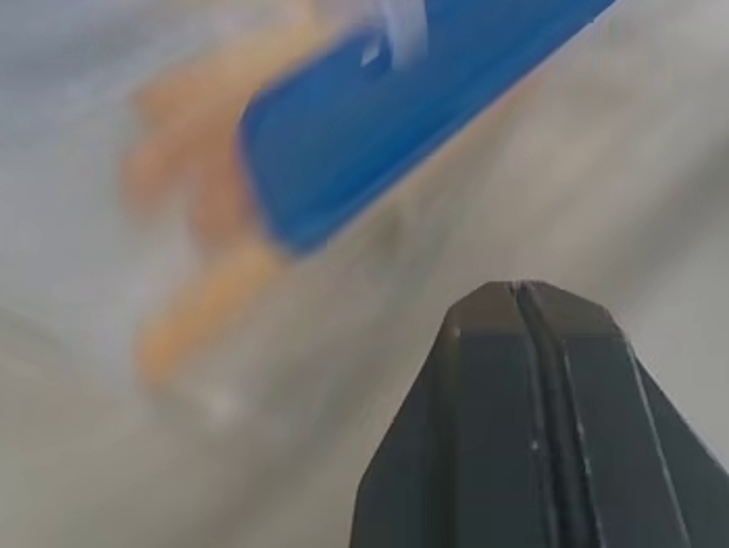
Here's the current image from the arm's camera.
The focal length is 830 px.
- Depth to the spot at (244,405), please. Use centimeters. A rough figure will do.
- 15 centimetres
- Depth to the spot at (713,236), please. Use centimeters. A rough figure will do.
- 17 centimetres
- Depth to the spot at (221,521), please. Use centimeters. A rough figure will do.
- 14 centimetres
